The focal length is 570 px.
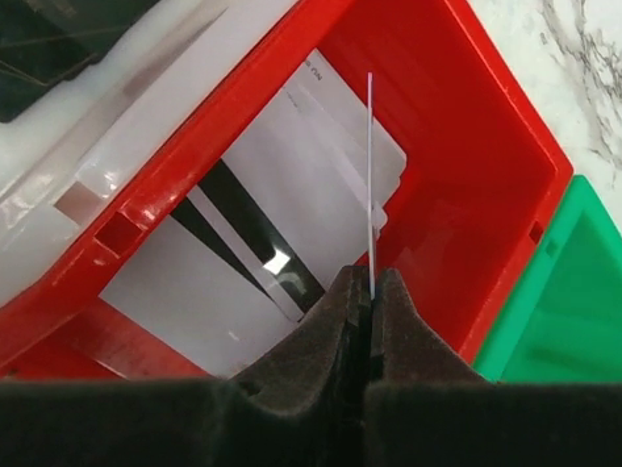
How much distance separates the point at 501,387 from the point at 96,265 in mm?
109

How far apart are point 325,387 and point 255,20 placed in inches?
3.93

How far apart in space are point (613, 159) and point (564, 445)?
0.38 metres

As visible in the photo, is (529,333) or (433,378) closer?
(433,378)

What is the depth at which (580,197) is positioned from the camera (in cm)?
21.1

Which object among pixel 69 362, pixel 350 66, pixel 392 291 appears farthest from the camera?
pixel 350 66

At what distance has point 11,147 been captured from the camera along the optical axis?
0.18m

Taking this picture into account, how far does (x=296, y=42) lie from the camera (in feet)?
0.48

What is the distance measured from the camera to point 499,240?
204 mm

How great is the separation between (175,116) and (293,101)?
0.318 ft

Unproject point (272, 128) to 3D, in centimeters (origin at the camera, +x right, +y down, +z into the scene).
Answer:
(-1.4, -4.0, 22.1)

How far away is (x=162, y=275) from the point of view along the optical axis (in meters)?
0.21

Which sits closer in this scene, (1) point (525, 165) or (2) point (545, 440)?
(2) point (545, 440)

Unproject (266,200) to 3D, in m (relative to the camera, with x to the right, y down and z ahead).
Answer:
(-0.016, -0.013, 0.223)

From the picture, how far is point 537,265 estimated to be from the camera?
0.20 meters

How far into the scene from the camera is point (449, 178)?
0.24 m

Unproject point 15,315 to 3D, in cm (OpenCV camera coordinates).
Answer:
(-6.0, 1.7, 12.8)

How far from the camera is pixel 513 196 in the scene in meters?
0.21

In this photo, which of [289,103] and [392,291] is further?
[289,103]

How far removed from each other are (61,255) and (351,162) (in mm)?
139

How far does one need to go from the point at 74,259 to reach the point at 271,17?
7.3 centimetres

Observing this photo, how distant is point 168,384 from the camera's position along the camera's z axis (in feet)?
0.12

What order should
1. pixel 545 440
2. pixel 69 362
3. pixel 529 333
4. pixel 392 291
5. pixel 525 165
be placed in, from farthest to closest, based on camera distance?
pixel 529 333 > pixel 525 165 > pixel 69 362 > pixel 392 291 > pixel 545 440
